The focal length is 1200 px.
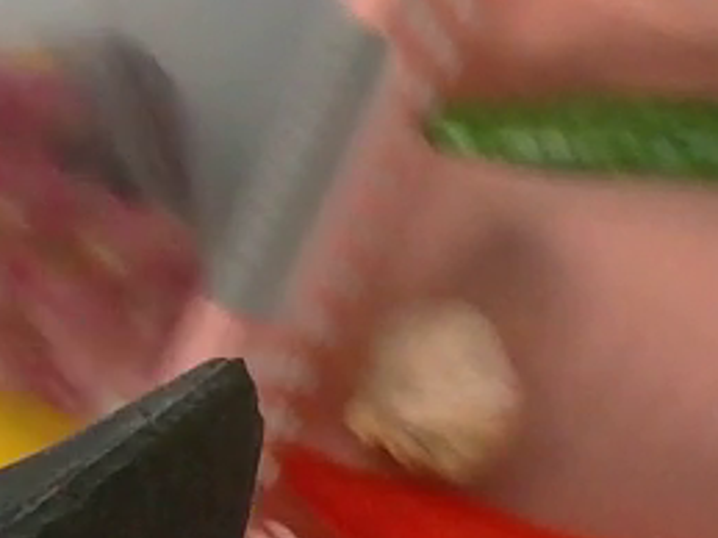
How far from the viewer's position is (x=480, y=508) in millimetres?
340

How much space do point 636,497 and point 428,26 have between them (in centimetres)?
15.2

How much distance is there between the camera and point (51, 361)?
309 millimetres

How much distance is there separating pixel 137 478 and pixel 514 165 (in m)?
0.265

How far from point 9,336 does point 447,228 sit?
0.133 m

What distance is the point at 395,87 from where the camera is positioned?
33.3 cm

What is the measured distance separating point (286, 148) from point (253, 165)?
0.091 m

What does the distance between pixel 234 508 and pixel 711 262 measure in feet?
0.803

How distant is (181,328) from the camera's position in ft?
1.023

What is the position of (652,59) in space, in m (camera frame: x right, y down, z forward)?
(0.092, -0.066, 0.364)

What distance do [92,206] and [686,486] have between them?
0.604ft

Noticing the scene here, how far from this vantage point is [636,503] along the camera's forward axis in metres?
0.351

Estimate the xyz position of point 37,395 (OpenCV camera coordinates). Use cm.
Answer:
(-7.6, 3.1, 31.3)

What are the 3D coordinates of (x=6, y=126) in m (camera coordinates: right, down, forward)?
(-0.084, -0.035, 0.314)

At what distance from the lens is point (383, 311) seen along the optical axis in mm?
376

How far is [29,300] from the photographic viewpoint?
0.304 metres

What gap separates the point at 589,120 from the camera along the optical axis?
13.61 inches

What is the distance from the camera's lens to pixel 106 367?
30.9 centimetres
